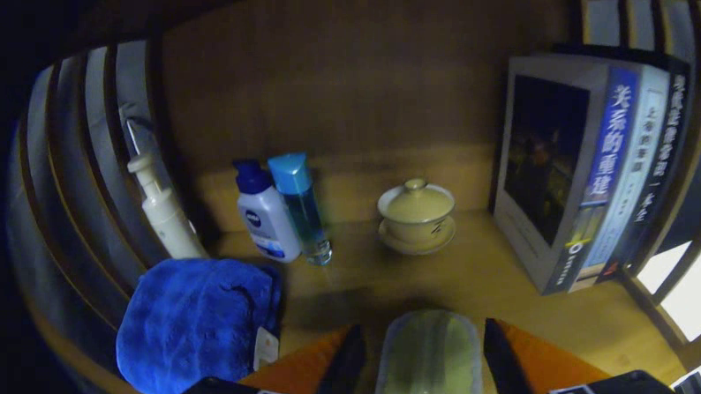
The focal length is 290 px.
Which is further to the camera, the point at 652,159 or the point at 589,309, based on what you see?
the point at 589,309

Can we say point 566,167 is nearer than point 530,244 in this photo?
Yes

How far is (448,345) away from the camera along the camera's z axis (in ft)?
0.555

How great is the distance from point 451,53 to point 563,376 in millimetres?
355

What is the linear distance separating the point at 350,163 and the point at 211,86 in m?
0.230

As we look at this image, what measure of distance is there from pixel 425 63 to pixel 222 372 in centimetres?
39.8

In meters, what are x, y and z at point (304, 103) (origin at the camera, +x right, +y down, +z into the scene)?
(-0.062, -0.130, 0.336)

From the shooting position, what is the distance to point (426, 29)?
275mm

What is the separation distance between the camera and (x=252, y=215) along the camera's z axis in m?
0.324

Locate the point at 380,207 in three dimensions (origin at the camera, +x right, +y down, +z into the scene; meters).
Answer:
(0.035, 0.014, 0.331)

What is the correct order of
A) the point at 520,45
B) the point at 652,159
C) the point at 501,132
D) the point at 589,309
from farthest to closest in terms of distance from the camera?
the point at 501,132
the point at 520,45
the point at 589,309
the point at 652,159

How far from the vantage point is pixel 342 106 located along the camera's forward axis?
13.20 inches

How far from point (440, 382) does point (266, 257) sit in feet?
0.966

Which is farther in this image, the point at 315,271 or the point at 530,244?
the point at 315,271

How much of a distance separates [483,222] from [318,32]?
0.359 metres

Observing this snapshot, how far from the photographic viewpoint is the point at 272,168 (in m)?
0.284

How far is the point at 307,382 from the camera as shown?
3.37 inches

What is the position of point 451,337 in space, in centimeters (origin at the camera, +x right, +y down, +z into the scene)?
(6.8, 11.8, 17.8)

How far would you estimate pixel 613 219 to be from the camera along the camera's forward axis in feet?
0.553

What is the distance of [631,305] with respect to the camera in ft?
0.565

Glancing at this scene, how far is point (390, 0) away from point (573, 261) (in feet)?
1.238

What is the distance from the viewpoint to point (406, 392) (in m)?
0.140

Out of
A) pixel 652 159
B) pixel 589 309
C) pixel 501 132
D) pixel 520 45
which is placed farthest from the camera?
pixel 501 132
